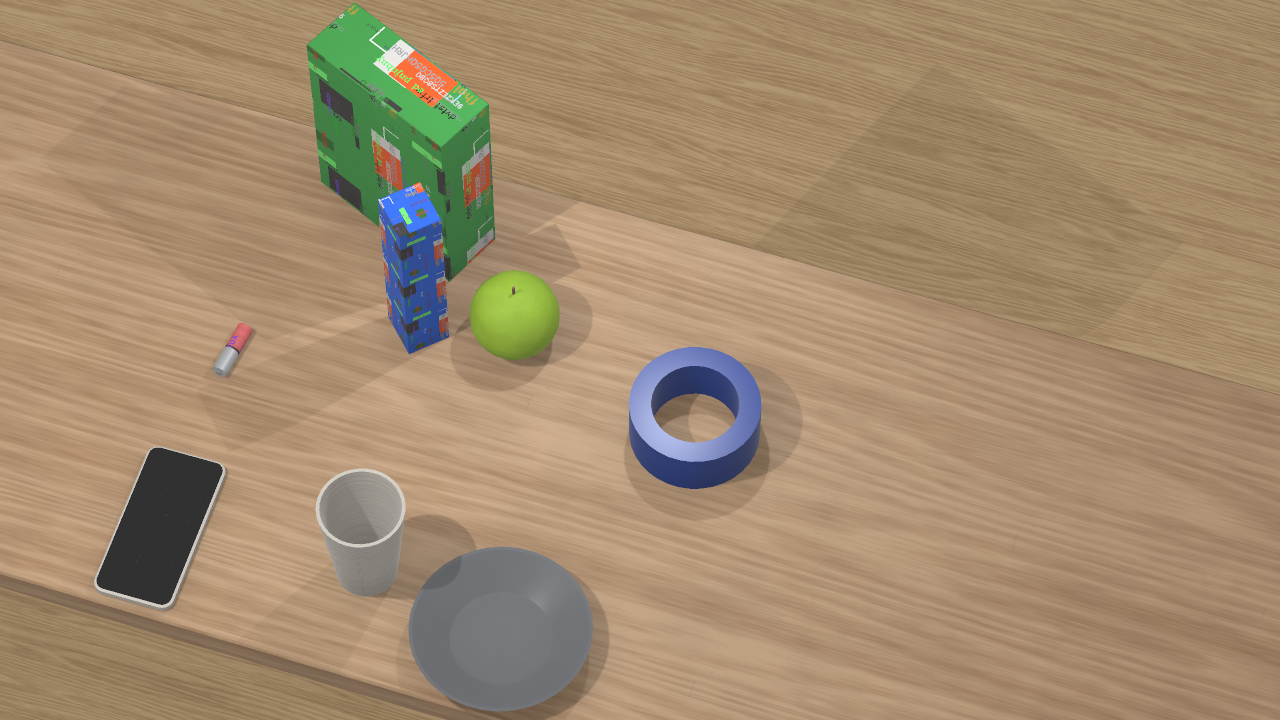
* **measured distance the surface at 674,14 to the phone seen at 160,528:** 155cm.
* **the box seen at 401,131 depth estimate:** 395cm.
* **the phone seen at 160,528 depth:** 397cm.
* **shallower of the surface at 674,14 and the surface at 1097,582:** The surface at 1097,582.
